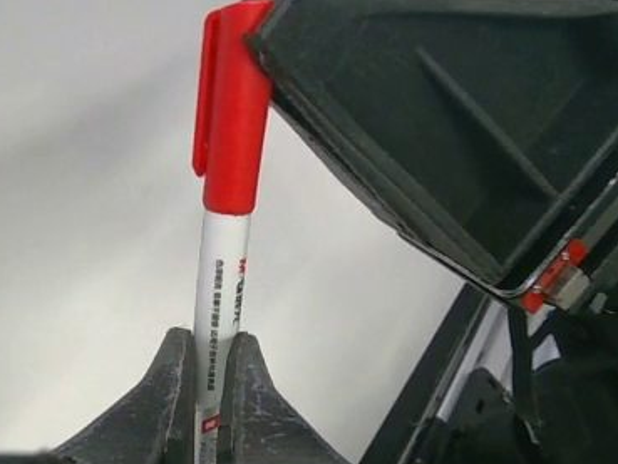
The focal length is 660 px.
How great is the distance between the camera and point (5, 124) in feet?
1.356

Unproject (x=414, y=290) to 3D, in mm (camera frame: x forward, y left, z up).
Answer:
(593, -92, -53)

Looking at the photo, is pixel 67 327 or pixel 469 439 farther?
pixel 469 439

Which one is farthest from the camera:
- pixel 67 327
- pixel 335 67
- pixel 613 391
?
pixel 613 391

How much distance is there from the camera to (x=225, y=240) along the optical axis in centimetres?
13.0

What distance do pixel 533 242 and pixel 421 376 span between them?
1.315ft

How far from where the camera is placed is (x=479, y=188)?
0.487 ft

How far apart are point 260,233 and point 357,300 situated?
98 millimetres

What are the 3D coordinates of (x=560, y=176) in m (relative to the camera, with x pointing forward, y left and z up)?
(0.152, -0.055, 0.012)

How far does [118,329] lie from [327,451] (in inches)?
12.72

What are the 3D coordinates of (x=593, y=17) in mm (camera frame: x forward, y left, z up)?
(145, -59, 45)

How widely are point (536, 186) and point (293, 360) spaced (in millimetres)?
330

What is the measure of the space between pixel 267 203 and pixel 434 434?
0.726 feet

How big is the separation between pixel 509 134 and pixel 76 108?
0.384m

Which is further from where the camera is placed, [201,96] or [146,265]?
[146,265]

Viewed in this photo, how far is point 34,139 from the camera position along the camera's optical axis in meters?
0.421

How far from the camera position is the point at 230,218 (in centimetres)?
13.0

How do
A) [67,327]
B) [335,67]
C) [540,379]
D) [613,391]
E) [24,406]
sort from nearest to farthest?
1. [335,67]
2. [24,406]
3. [67,327]
4. [613,391]
5. [540,379]

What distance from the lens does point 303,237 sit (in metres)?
0.538

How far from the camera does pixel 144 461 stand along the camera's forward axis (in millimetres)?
75

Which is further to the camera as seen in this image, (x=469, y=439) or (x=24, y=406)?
(x=469, y=439)

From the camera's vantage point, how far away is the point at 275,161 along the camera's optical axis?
572 millimetres

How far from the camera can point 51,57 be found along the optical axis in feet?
1.553
